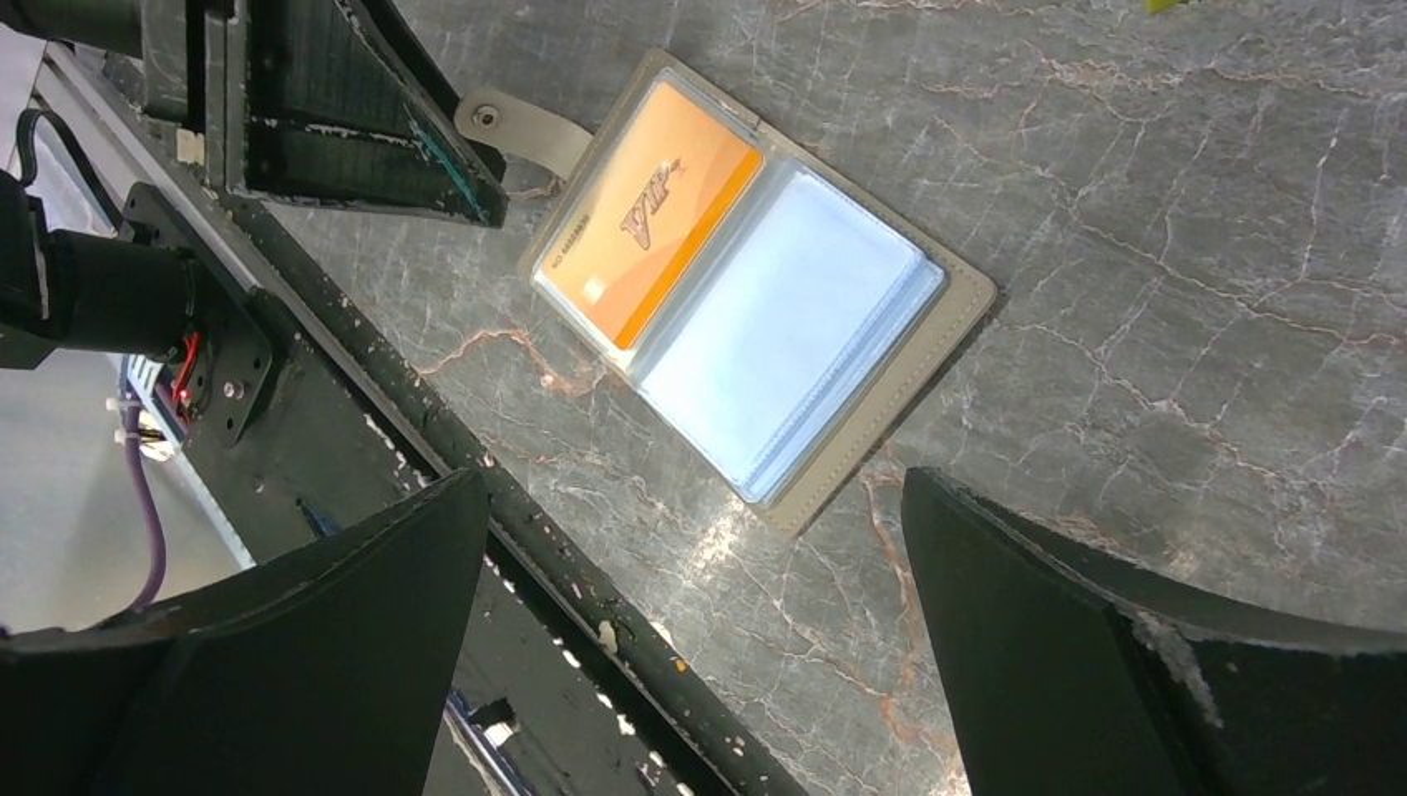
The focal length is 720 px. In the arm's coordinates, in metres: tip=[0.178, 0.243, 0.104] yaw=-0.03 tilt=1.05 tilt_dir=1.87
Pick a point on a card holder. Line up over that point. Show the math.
Card holder: pixel (774, 314)
Going straight down, the gripper lands at: (834, 474)
Error right in the image ~ -0.017 m
Error up in the image ~ 0.052 m
Image right, in the arm's axes = (cos(yaw), sin(yaw)) = (cos(-0.03), sin(-0.03)) = (1.000, -0.030)
Image up, in the arm's axes = (-sin(yaw), cos(yaw)) = (0.030, 1.000)
Move = error right * image right + error up * image up = -0.017 * (1.000, -0.030) + 0.052 * (0.030, 1.000) = (-0.015, 0.053) m
New position = tip + move = (0.178, 0.243) + (-0.015, 0.053) = (0.163, 0.296) m
Length of the move = sqrt((-0.015)**2 + 0.053**2) = 0.055 m
Lined up before moving (within 0.02 m)? 0.055 >= 0.02, so no
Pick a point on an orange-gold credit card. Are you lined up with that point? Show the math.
Orange-gold credit card: pixel (681, 166)
Going straight down, the gripper lands at: (834, 474)
Error right in the image ~ -0.051 m
Error up in the image ~ 0.108 m
Image right, in the arm's axes = (cos(yaw), sin(yaw)) = (cos(-0.03), sin(-0.03)) = (1.000, -0.030)
Image up, in the arm's axes = (-sin(yaw), cos(yaw)) = (0.030, 1.000)
Move = error right * image right + error up * image up = -0.051 * (1.000, -0.030) + 0.108 * (0.030, 1.000) = (-0.048, 0.110) m
New position = tip + move = (0.178, 0.243) + (-0.048, 0.110) = (0.130, 0.353) m
Length of the move = sqrt((-0.048)**2 + 0.110**2) = 0.120 m
Lined up (within 0.02 m)? 0.120 >= 0.02, so no
